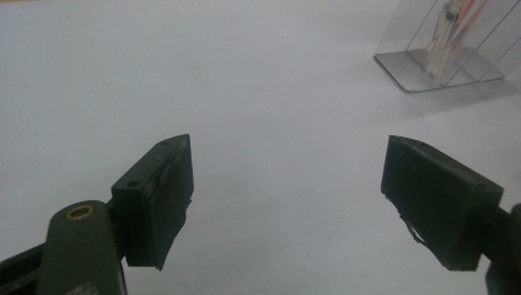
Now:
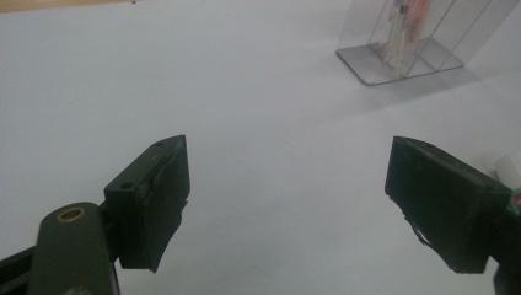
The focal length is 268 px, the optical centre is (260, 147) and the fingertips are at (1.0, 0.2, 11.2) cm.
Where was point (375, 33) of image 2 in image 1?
[414, 40]
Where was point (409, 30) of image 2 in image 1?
[456, 39]
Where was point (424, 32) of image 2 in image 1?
[467, 42]
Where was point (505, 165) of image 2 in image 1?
out of view
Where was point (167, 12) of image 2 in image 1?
[205, 7]
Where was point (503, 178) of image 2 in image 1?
out of view
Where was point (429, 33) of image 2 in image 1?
[477, 44]
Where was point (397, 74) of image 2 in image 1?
[437, 83]
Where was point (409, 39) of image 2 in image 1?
[454, 49]
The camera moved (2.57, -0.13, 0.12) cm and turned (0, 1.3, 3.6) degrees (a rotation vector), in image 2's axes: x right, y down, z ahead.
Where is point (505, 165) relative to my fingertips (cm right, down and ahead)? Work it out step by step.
Match in image 1: out of view, so can't triangulate
Estimated depth ≈ 17.8 cm
Right of the camera ≈ 16.5 cm
Down from the camera ≈ 1.2 cm
Offset = (right, down, depth) − fingertips = (16.5, 1.2, 17.8) − (1.0, 0.2, 11.2) = (15.5, 1.0, 6.6) cm
Would the fingertips close on that exact spot? no
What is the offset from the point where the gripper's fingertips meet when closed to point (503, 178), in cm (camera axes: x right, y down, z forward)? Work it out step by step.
Match in image 1: out of view, so can't triangulate
Estimated depth ≈ 17.9 cm
Right of the camera ≈ 16.4 cm
Down from the camera ≈ 2.1 cm
Offset = (right, down, depth) − fingertips = (16.4, 2.1, 17.9) − (1.0, 0.2, 11.2) = (15.4, 1.9, 6.7) cm
Would the fingertips close on that exact spot? no
